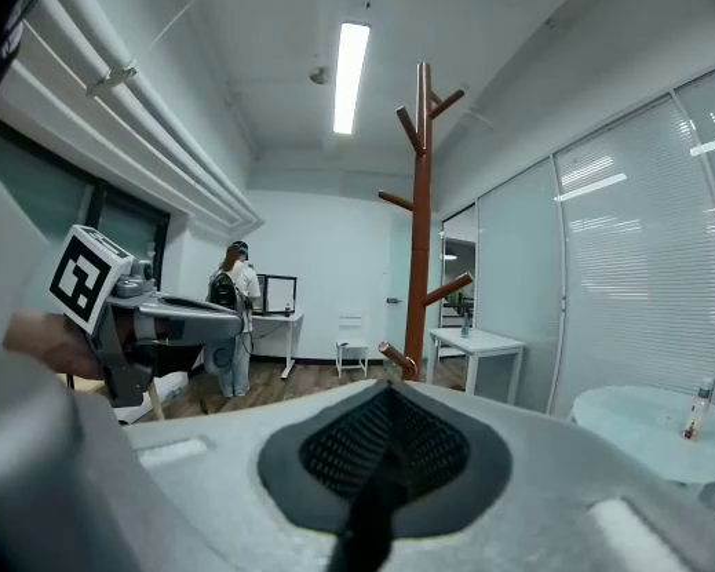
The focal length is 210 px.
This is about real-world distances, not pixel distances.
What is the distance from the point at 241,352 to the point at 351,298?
1.64m

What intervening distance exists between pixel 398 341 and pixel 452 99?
3200 millimetres

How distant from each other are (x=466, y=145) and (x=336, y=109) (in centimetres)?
203.8

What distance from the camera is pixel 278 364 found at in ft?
9.87

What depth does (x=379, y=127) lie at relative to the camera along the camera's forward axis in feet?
8.17

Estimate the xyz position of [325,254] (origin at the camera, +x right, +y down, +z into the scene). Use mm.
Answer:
(-476, -470, 3082)

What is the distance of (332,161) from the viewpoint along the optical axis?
3061 mm

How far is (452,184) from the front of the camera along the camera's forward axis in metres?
2.91

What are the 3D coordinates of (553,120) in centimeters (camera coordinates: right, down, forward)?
(170.0, -150.5, 105.2)

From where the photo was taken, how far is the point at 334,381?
2.58 meters

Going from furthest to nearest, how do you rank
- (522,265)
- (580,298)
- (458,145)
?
(458,145), (522,265), (580,298)

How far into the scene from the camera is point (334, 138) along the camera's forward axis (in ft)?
8.74

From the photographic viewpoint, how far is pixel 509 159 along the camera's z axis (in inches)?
66.26

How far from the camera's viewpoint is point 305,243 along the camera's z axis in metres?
3.05

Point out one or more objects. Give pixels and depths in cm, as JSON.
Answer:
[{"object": "coat rack", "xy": [420, 208], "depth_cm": 34.7}]

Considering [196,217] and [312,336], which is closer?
[196,217]

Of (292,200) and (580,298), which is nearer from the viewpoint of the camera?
(580,298)

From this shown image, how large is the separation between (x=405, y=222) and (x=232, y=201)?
2.47 metres
